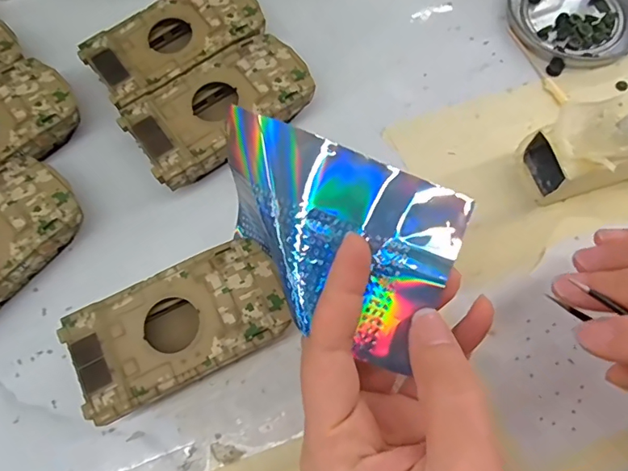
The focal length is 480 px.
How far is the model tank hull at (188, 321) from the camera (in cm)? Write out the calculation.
Endpoints: (75, 373), (278, 277)
Physical size ≈ 10.4 cm
Size in pixels = sqrt((278 - 75)^2 + (373 - 277)^2) = 225 px
Distance = focal length * physical size / size in pixels = 480 * 10.4 / 225 = 22.2 cm
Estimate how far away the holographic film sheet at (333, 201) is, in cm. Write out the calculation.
Endpoints: (229, 154), (461, 248)
Physical size ≈ 10.1 cm
Size in pixels = sqrt((461 - 229)^2 + (248 - 154)^2) = 250 px
Distance = focal length * physical size / size in pixels = 480 * 10.1 / 250 = 19.4 cm
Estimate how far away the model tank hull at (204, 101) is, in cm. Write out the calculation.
Endpoints: (144, 153), (304, 62)
Physical size ≈ 10.0 cm
Size in pixels = sqrt((304 - 144)^2 + (153 - 62)^2) = 184 px
Distance = focal length * physical size / size in pixels = 480 * 10.0 / 184 = 26.1 cm
